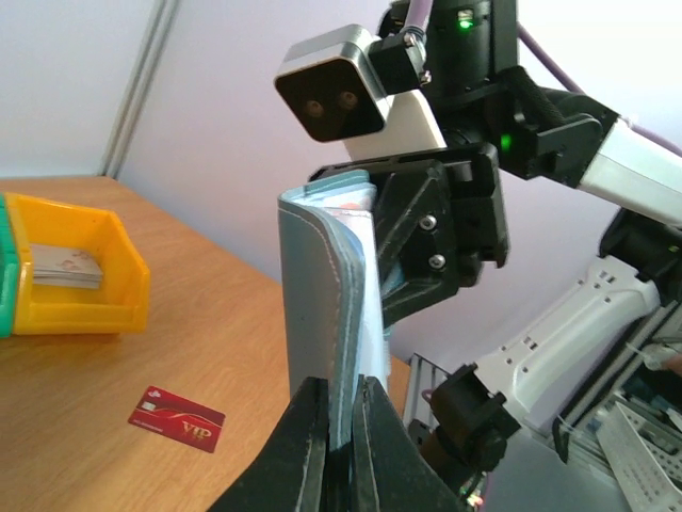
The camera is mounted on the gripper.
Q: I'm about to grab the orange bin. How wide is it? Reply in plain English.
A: The estimated width of the orange bin is 122 millimetres.
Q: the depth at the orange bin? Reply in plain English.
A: Relative to the camera, the orange bin sits at a depth of 436 millimetres.
